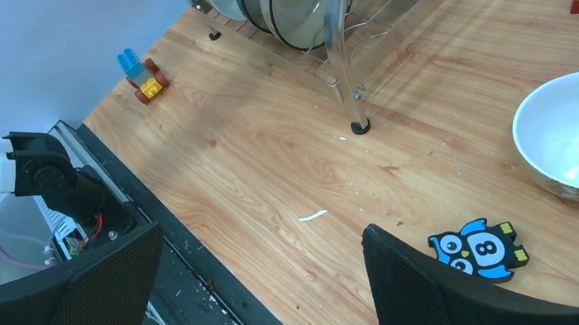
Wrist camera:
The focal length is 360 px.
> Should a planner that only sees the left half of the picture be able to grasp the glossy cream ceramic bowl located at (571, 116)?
No.
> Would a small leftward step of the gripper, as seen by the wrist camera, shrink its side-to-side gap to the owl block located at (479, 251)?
No.
